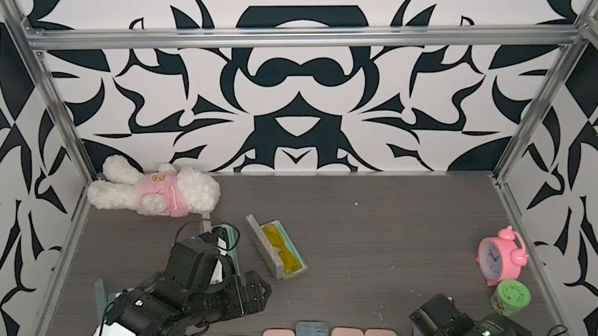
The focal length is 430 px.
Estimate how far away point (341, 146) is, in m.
1.20
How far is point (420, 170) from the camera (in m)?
1.26
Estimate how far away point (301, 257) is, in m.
1.04
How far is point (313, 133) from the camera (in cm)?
116.6
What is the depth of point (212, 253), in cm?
58.9
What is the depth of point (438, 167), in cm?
126.8
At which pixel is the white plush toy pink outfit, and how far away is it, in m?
(181, 191), 1.071 m
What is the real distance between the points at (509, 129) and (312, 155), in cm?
52.7
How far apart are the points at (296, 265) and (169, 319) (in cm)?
52.2
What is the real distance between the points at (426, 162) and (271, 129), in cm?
46.0
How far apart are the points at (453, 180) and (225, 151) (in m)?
0.66
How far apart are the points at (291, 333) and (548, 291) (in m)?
0.65
